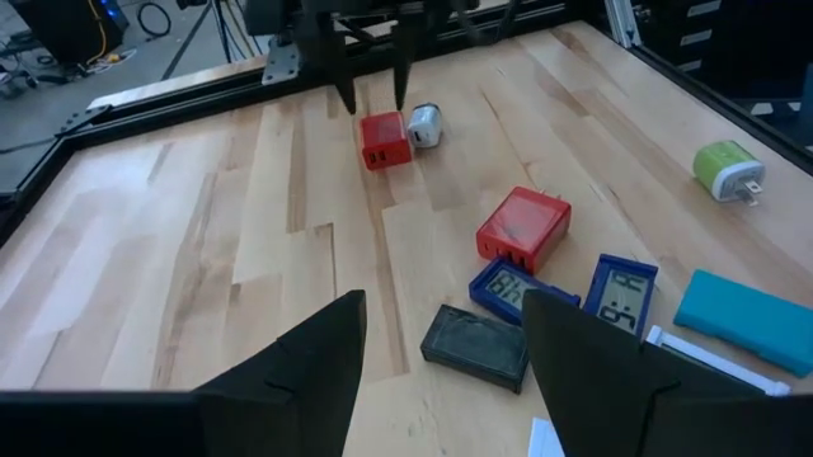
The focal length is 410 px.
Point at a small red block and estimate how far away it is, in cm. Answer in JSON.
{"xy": [385, 140], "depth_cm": 39.2}
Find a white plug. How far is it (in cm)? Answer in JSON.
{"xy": [426, 123], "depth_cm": 39.7}
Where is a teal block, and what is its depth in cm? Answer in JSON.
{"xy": [746, 316], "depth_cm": 22.4}
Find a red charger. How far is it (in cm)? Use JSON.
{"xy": [524, 227], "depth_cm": 28.3}
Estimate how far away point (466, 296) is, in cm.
28.4
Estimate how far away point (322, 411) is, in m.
0.069
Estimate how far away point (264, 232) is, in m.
0.371
